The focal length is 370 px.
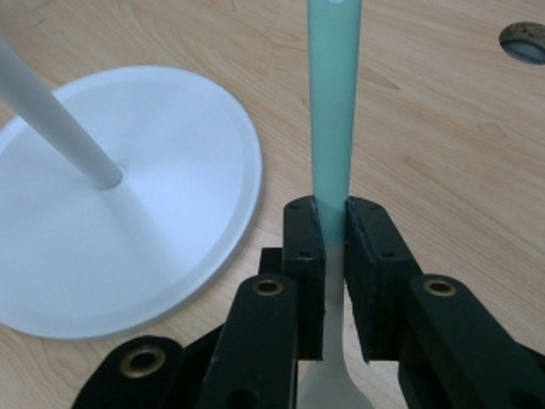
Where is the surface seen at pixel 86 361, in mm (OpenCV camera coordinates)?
(-105, 89, 217)

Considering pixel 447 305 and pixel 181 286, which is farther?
pixel 181 286

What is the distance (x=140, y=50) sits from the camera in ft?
1.09

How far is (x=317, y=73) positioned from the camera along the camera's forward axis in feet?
0.26

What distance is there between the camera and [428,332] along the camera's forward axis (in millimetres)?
60

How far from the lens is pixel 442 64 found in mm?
288

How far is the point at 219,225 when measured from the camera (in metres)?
0.24

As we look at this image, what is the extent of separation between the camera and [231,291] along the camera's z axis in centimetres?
22.7

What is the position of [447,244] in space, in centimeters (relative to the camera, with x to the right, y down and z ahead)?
(10.9, 2.5, 22.3)

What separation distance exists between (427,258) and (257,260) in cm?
10.4

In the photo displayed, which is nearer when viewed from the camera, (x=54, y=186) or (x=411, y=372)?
(x=411, y=372)

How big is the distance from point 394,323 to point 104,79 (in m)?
0.30

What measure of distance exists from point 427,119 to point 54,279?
269 millimetres

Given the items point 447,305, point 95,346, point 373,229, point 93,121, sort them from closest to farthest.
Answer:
point 447,305
point 373,229
point 95,346
point 93,121

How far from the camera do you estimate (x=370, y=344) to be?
80mm

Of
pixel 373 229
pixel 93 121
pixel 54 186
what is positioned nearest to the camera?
pixel 373 229

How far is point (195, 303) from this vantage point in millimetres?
227

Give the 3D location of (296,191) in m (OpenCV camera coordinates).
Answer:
(0.017, -0.009, 0.252)

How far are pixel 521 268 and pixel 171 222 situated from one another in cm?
21.6

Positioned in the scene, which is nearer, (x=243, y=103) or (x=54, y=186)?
(x=54, y=186)

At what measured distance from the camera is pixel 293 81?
297mm

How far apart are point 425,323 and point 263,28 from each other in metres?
0.32

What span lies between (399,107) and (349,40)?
0.715 feet
